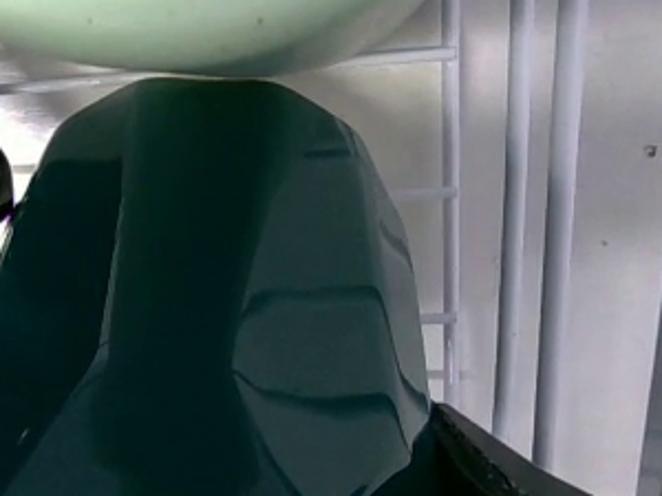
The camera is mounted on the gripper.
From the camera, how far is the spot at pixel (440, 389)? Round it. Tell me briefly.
Somewhere near 0.23 m.
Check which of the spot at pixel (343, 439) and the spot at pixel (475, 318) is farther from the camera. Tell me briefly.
The spot at pixel (475, 318) is deeper.
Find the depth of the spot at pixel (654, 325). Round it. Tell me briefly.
Approximately 0.22 m.
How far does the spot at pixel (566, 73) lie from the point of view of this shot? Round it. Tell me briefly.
That's 0.20 m.
